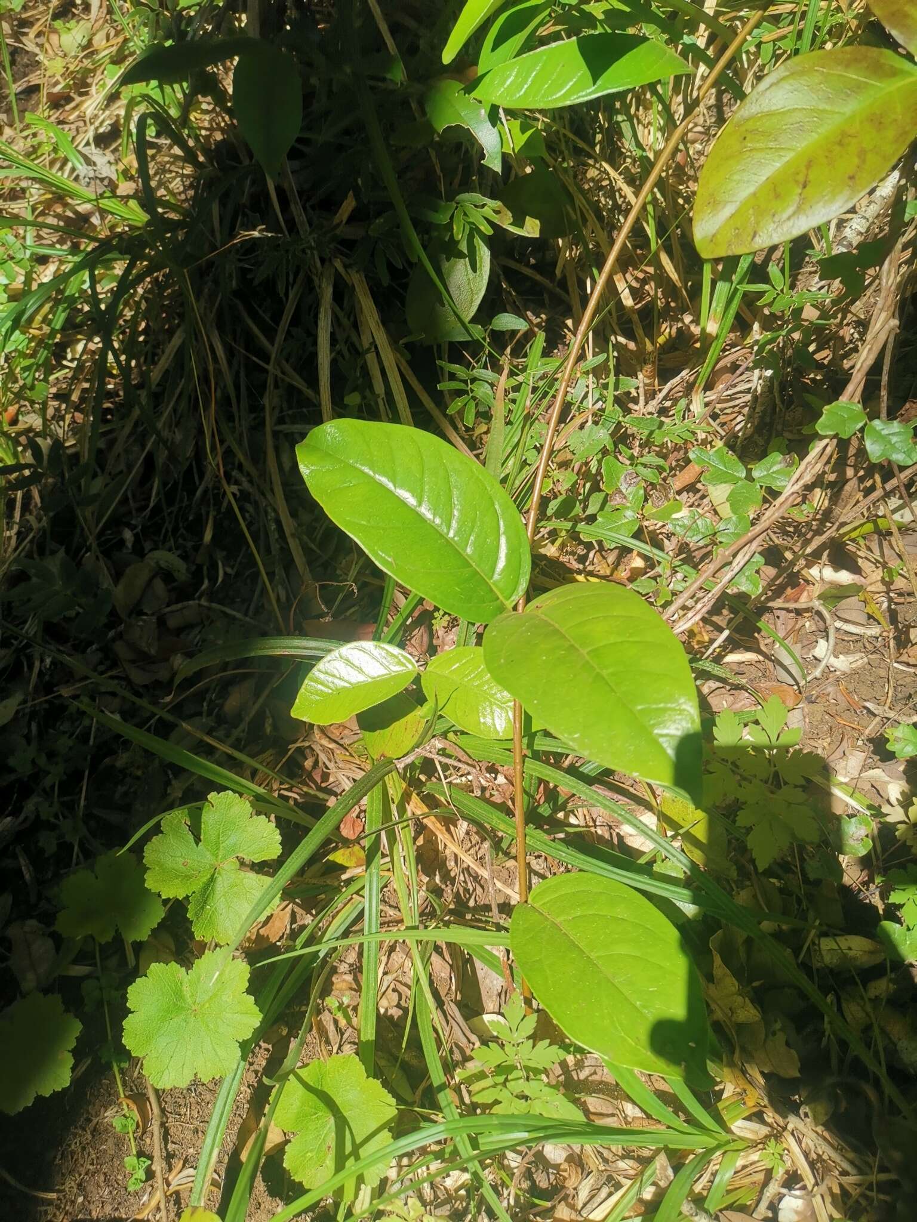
Looking at the point at (93, 817) and the glossy green leaf at (421, 514), the camera sits closer to the glossy green leaf at (421, 514).
The glossy green leaf at (421, 514) lies at a distance from the point at (229, 1039) of about twenty centimetres.
The point at (229, 1039) is at a depth of thirty-one centimetres.
The point at (166, 830) lies at a distance from the point at (38, 940) of about ten centimetres.
The estimated depth of the point at (38, 940) from the camera is thirty-eight centimetres.
The picture puts the point at (166, 830) at a depth of thirty-four centimetres.
